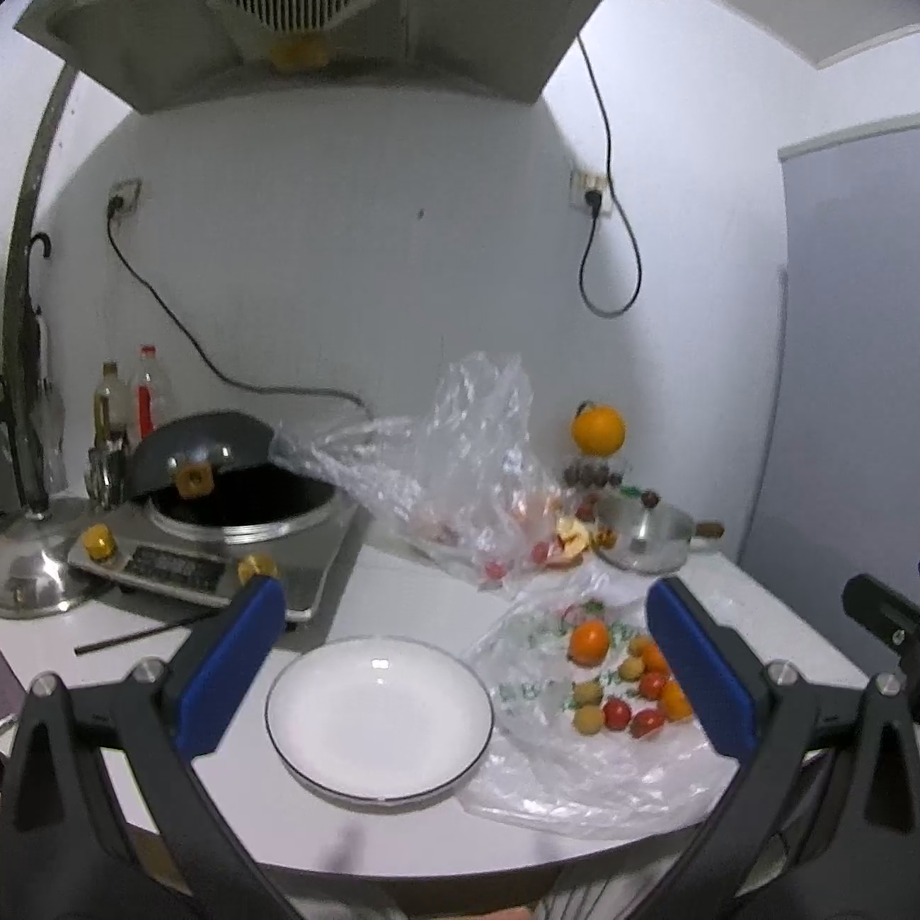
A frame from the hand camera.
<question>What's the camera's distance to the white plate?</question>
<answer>Looks like 30.3 centimeters.</answer>
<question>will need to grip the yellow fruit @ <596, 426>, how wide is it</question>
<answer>Close to 9.7 centimeters.</answer>
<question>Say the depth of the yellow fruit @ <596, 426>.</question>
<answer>72.2 centimeters, roughly.</answer>
